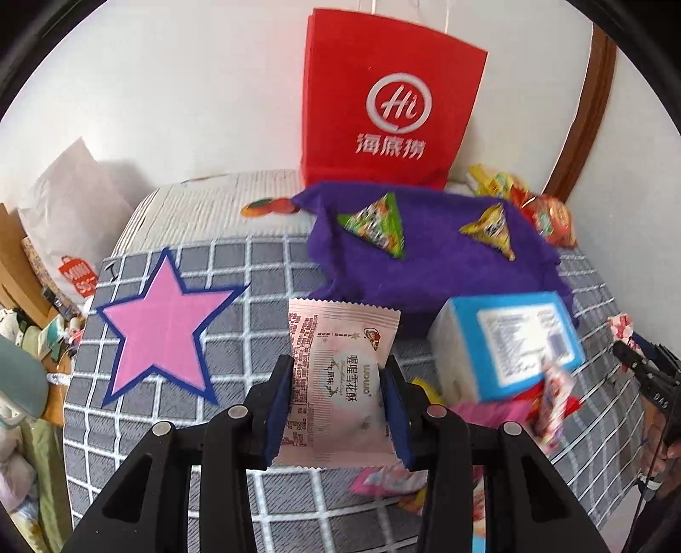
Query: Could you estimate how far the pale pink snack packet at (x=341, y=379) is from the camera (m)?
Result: The depth is 0.103 m.
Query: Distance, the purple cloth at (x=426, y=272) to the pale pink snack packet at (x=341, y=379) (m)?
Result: Approximately 0.214 m.
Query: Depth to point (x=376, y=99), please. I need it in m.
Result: Looks like 0.245 m.
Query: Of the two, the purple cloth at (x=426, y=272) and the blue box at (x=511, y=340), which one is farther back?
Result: I'd go with the purple cloth.
